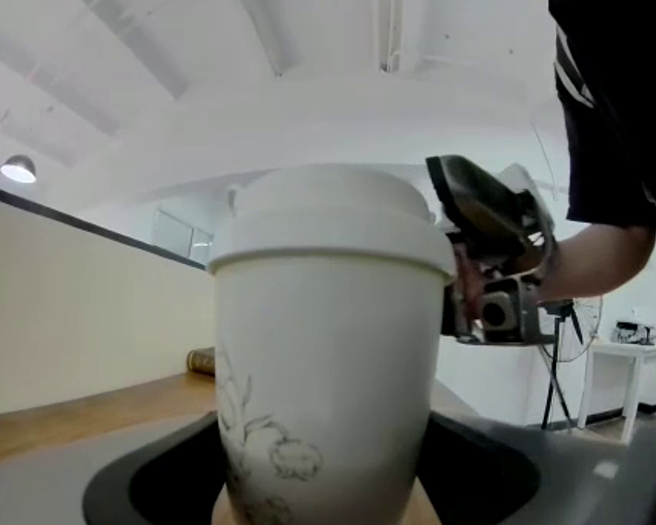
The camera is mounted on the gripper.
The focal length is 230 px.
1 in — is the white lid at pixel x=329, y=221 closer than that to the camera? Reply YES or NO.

NO

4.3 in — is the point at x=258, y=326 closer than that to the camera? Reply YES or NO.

YES

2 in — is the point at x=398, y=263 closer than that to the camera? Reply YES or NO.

NO

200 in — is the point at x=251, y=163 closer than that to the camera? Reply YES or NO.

YES

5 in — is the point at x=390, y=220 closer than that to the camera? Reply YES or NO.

YES

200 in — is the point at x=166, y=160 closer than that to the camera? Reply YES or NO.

YES

